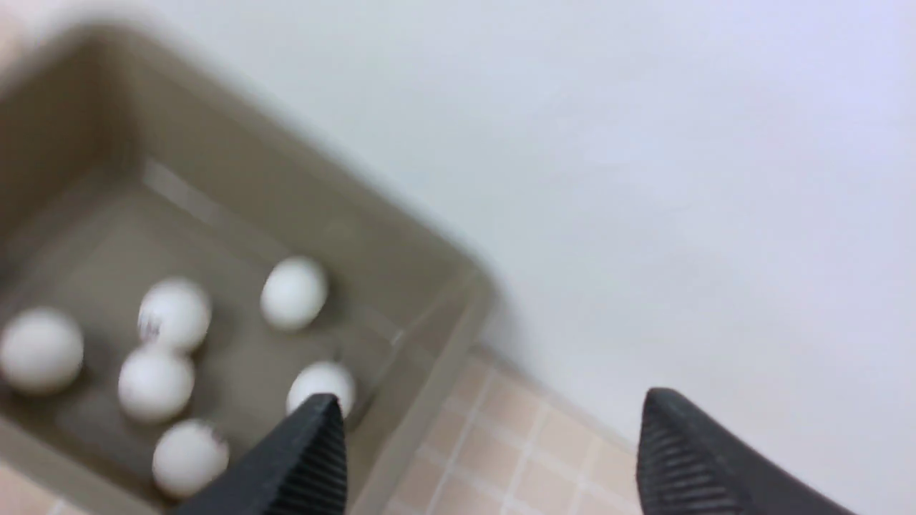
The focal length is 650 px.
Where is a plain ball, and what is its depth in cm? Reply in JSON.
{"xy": [294, 294], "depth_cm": 42.5}
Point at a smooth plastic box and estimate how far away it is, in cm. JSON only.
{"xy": [160, 184], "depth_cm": 45.9}
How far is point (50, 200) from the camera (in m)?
0.419
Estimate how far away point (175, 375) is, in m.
0.372
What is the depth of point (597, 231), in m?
0.365
